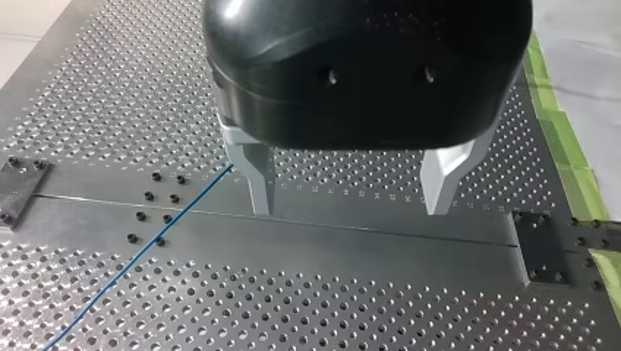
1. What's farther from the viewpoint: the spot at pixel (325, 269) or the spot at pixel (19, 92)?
spot at pixel (19, 92)
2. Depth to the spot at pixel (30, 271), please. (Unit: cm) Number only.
46
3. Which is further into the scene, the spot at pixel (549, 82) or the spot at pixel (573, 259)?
spot at pixel (549, 82)
